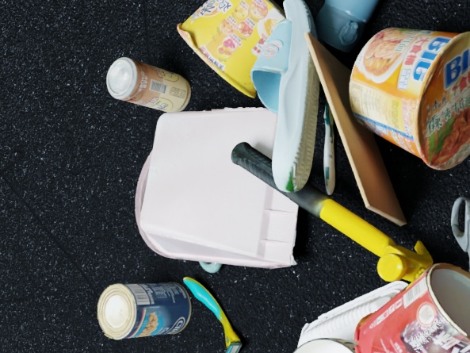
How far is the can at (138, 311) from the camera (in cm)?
101.5
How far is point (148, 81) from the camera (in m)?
1.011
